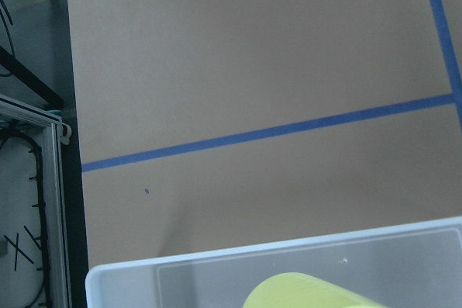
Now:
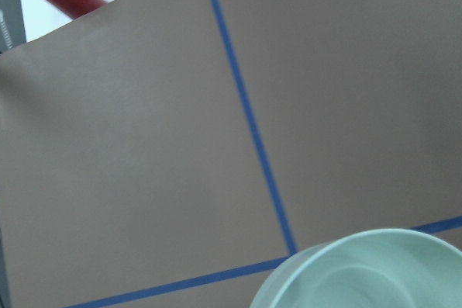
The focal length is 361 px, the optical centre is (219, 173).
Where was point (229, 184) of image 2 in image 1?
[381, 10]
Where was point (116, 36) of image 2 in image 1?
out of view
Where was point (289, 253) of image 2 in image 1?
[454, 88]
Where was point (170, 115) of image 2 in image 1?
out of view
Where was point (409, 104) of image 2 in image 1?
out of view
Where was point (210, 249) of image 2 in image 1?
[351, 83]
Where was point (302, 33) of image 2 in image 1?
out of view
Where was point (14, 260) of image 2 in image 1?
[89, 95]
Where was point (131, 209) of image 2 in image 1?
[250, 38]
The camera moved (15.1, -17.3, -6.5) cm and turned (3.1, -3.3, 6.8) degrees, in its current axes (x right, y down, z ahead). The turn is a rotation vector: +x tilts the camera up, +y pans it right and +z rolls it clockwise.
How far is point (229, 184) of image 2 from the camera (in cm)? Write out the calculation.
Match in image 1: (381, 10)
Lens distortion: small
Corrected for the turn = (381, 10) rotated by (-3.1, 3.3, -6.8) degrees = (383, 10)
Shift in y = 10 - 184 = -174 px
Pixels from centre = 10 - 173 = -163 px
Depth = (focal length * move down - pixels from centre * move ahead) / shift = (361 * (-17.3) - (-163) * (-6.5)) / (-174) = (-6245.3 - 1059.5) / (-174) = -7304.8 / (-174) = 42.0 cm
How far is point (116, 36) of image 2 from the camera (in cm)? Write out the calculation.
Match in image 1: out of view, so can't triangulate
Depth by eye: about 49.9 cm
